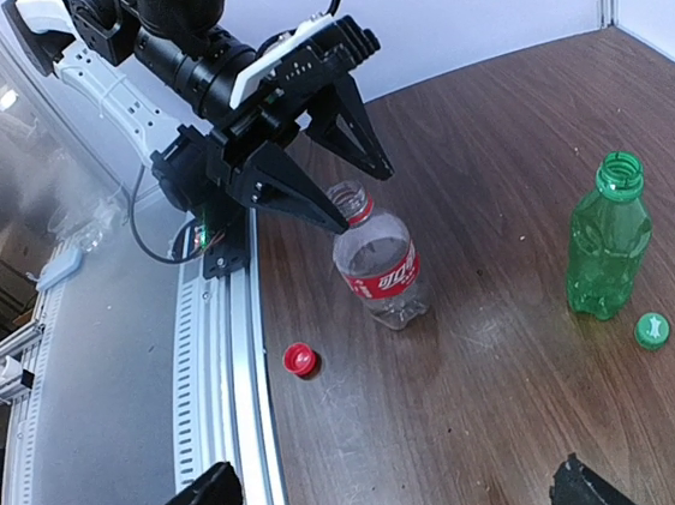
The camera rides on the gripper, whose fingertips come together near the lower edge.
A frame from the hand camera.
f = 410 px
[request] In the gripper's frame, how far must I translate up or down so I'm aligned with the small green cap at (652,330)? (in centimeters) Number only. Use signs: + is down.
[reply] 7.3
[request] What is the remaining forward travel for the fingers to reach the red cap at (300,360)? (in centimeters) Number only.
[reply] 25.0
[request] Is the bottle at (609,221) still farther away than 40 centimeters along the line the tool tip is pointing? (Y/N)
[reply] N
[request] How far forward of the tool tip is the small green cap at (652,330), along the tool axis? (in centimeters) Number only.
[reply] 18.5
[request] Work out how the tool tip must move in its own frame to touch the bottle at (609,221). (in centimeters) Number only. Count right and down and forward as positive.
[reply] (13.8, -2.4, 16.6)
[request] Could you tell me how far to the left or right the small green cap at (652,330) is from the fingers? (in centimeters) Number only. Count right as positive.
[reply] 21.7
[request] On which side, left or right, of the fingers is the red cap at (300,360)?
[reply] left
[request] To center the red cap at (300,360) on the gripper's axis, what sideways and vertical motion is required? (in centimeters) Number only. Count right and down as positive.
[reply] (-8.8, 14.0)
